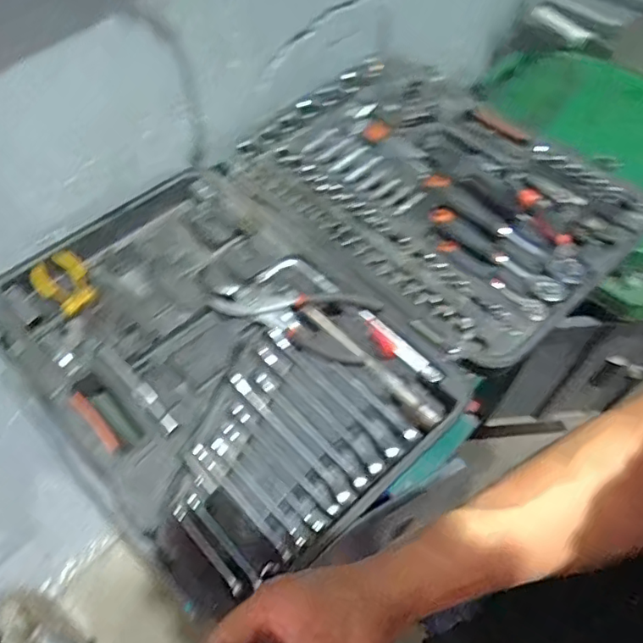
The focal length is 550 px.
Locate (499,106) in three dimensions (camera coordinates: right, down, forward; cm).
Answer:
(38.1, -46.1, 123.2)

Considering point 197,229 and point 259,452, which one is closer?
point 259,452

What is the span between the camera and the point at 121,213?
0.732m

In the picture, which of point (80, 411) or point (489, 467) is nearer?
point (80, 411)

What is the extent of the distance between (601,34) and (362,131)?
100.2 cm

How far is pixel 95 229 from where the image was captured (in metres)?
0.714

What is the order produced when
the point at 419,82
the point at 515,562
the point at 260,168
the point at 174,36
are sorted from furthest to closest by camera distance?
1. the point at 419,82
2. the point at 260,168
3. the point at 174,36
4. the point at 515,562

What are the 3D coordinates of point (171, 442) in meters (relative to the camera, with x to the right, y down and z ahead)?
(-0.154, 0.125, 0.556)

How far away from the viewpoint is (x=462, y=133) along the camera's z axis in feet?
2.768

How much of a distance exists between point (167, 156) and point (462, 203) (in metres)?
0.422

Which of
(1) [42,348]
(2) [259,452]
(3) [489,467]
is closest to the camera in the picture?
(2) [259,452]

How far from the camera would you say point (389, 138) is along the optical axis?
2.730ft

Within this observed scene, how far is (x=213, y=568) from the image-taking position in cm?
49.5

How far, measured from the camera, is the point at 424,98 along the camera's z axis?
86.5 centimetres

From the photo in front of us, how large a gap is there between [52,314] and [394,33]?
1.217m

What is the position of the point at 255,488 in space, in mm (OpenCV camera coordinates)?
(-66, 166, 539)

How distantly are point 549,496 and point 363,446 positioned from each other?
245 mm

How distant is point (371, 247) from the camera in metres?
0.709

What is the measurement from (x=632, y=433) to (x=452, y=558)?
14.4 centimetres

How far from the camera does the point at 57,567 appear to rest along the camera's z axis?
1.296 m

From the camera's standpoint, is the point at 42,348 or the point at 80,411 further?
the point at 42,348

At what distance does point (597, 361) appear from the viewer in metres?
1.189

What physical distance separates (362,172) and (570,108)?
0.621m
